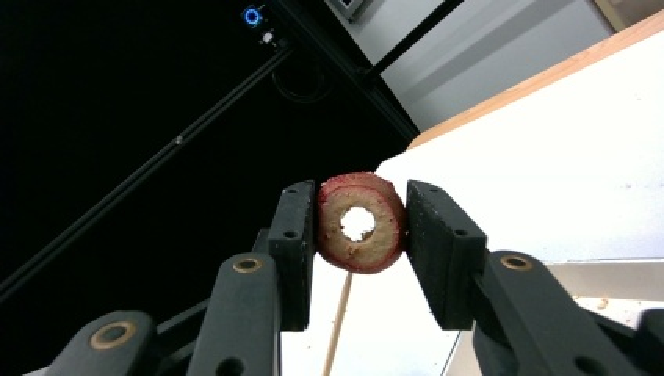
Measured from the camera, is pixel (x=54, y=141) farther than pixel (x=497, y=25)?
no
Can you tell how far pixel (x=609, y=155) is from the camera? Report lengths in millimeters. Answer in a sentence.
It's 212 mm away.
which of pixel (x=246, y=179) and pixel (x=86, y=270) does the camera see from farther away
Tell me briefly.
Looks like pixel (x=246, y=179).
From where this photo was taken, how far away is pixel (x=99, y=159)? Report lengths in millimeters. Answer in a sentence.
It's roughly 1075 mm from the lens.
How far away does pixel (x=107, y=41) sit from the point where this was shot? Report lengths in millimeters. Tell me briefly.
Approximately 1135 mm.
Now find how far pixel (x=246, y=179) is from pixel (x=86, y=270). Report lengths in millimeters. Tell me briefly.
Looks like 575 mm.
